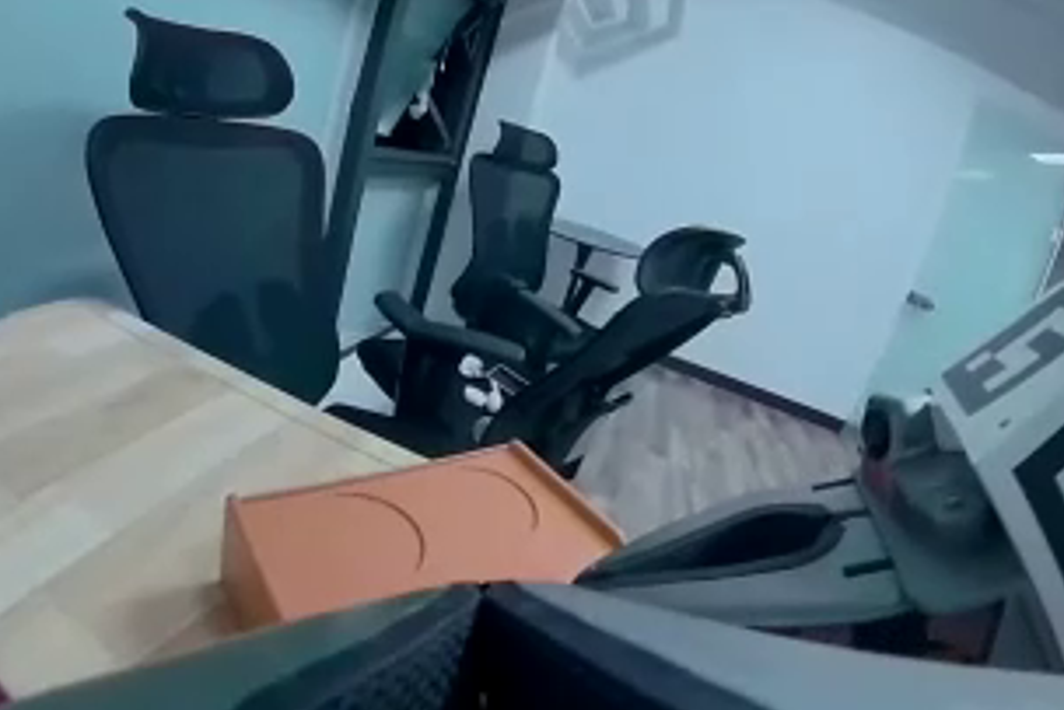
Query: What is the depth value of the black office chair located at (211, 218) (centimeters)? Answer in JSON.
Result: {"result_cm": 78}
